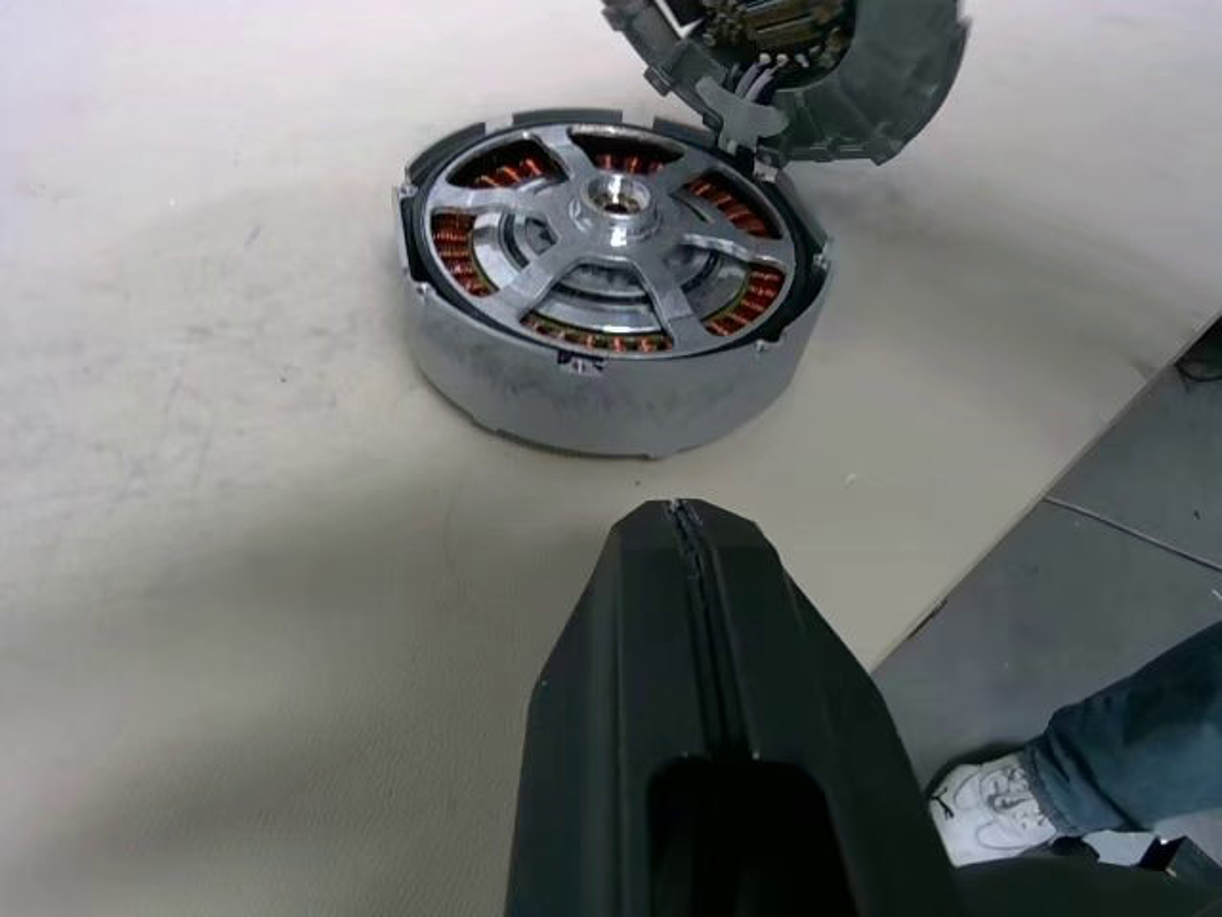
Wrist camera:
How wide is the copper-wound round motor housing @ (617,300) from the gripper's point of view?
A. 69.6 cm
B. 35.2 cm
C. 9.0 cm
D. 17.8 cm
C
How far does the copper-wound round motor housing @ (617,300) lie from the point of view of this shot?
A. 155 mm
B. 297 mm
A
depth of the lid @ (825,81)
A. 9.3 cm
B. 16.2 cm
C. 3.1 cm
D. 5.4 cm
B
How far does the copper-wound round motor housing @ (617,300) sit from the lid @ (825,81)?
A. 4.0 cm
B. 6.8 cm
B
